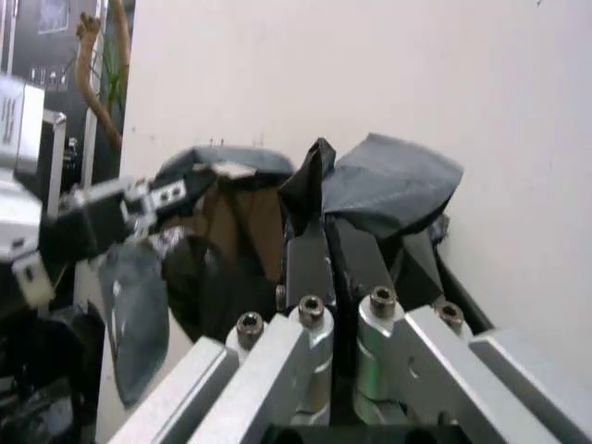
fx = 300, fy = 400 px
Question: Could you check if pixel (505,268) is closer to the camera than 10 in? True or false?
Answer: false

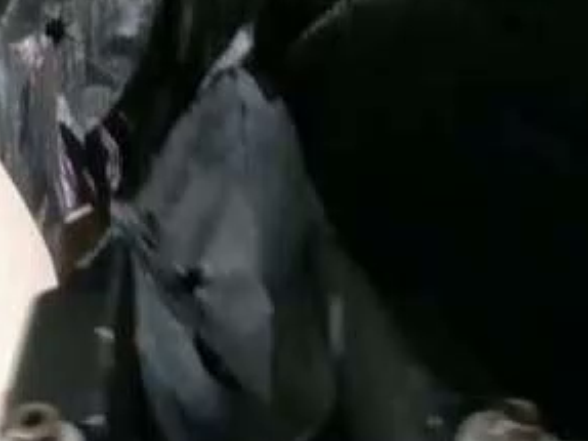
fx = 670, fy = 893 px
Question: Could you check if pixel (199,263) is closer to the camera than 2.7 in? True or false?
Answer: false

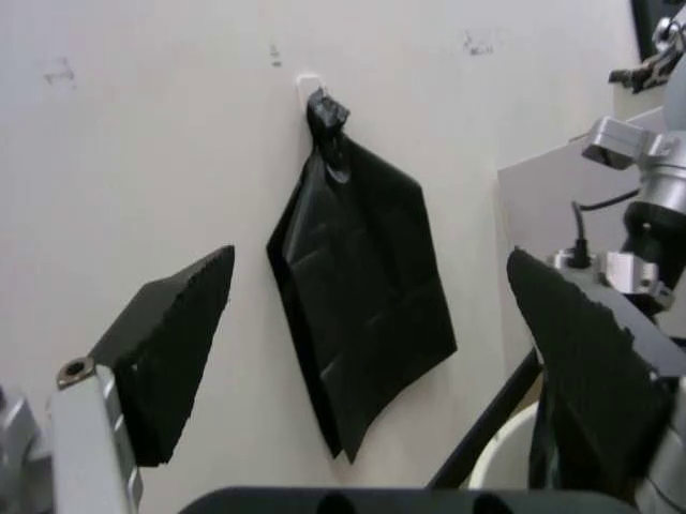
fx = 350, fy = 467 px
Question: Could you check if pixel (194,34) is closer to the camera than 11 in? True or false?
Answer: false

